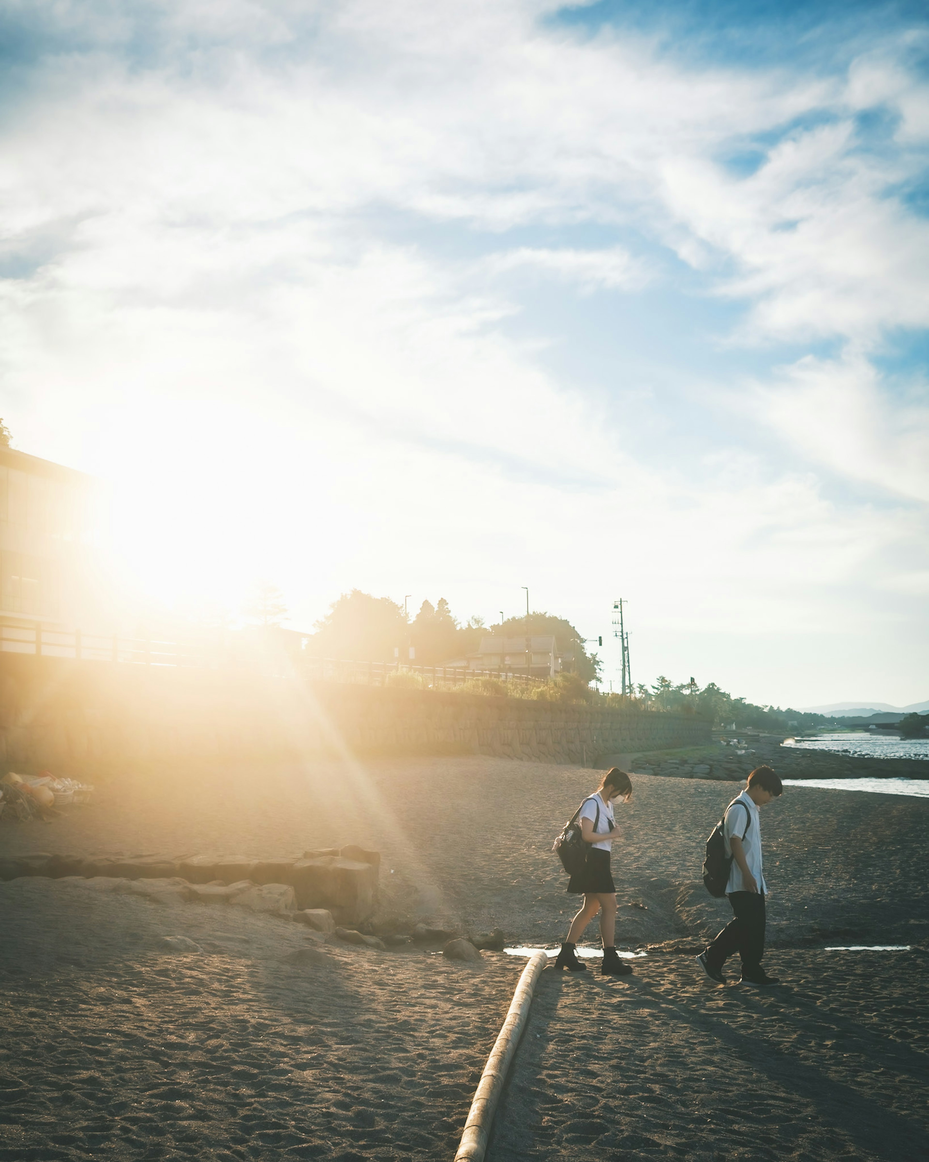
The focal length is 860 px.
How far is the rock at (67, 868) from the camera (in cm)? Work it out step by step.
Endpoints: (47, 865), (82, 865)
Physical size: about 37.7 cm
Size in pixels = 82 - 47 = 35 px
Distance = focal length * physical size / size in pixels = 860 * 37.7 / 35 = 926.3 cm
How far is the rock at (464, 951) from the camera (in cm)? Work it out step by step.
Endpoints: (442, 950), (480, 956)
Physical size: about 36.5 cm
Size in pixels = sqrt((480 - 442)^2 + (956 - 950)^2) = 38 px
Distance = focal length * physical size / size in pixels = 860 * 36.5 / 38 = 826.1 cm
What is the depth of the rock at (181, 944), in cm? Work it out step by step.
Endpoints: (161, 941), (200, 946)
Physical size: about 31.0 cm
Size in pixels = sqrt((200 - 161)^2 + (946 - 941)^2) = 39 px
Distance = focal length * physical size / size in pixels = 860 * 31.0 / 39 = 683.6 cm
